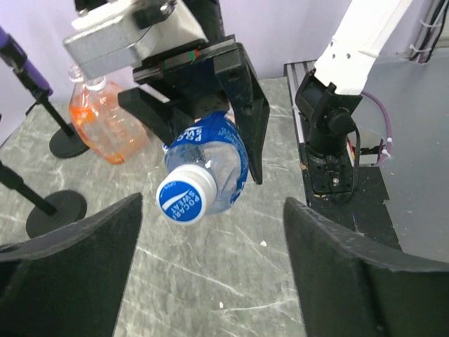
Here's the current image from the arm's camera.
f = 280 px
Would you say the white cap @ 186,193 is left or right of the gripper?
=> left
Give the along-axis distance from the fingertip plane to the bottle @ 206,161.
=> 3.8cm
